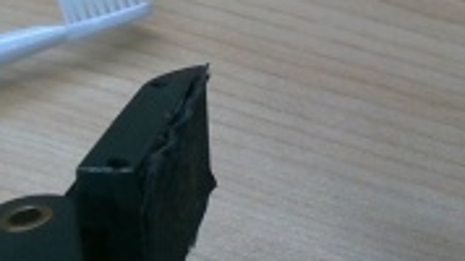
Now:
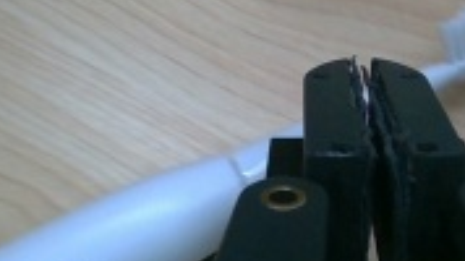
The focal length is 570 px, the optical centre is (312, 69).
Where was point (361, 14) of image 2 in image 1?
out of view
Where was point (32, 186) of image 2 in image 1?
out of view
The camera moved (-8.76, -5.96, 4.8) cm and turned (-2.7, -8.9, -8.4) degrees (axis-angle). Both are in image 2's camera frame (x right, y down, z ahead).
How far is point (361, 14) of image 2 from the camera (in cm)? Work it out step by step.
Match in image 1: out of view, so can't triangulate
Depth: about 16.5 cm
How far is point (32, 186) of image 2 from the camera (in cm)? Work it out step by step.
Match in image 1: out of view, so can't triangulate
Depth: about 14.4 cm
